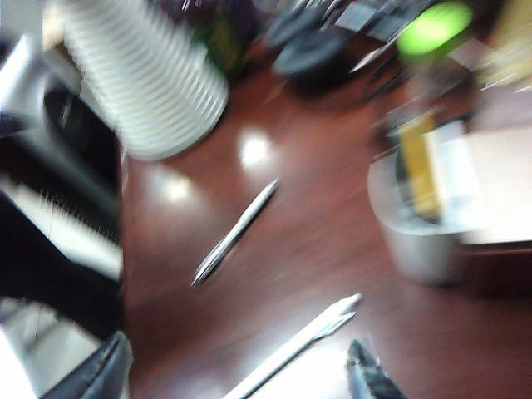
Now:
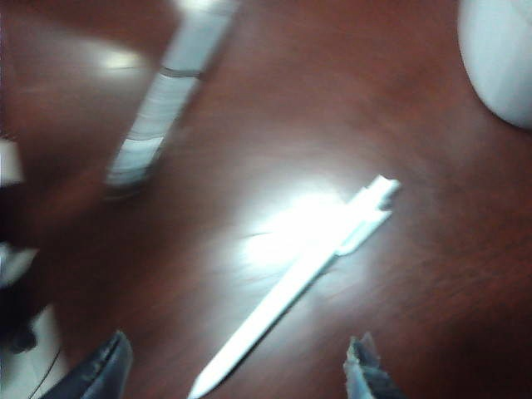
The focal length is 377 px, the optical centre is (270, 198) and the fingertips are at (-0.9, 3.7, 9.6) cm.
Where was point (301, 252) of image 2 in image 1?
[296, 333]
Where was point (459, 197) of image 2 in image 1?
[395, 311]
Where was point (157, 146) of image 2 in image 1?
[223, 254]
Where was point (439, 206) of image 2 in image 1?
[385, 314]
